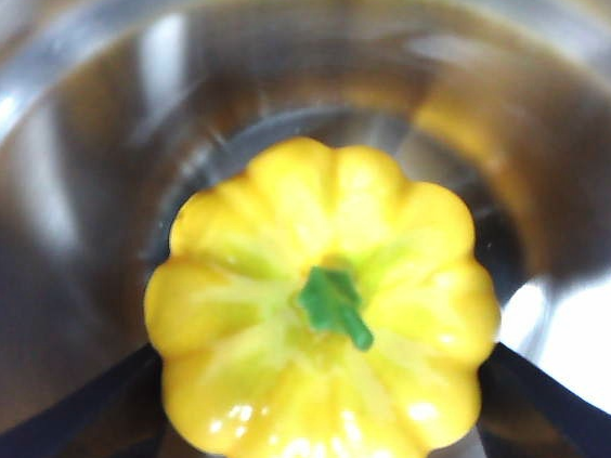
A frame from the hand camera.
pixel column 470, row 387 camera depth ... 3.6 inches
Euclidean distance the pumpkin seen at column 321, row 306 to pixel column 528, row 155 ... 3.4 inches
the pumpkin seen at column 321, row 306 z distance from camera ... 3.4 inches
camera-to-pixel column 315, row 23 distance ... 4.9 inches
dist pixel column 20, row 339 to pixel column 455, row 8 ... 5.0 inches
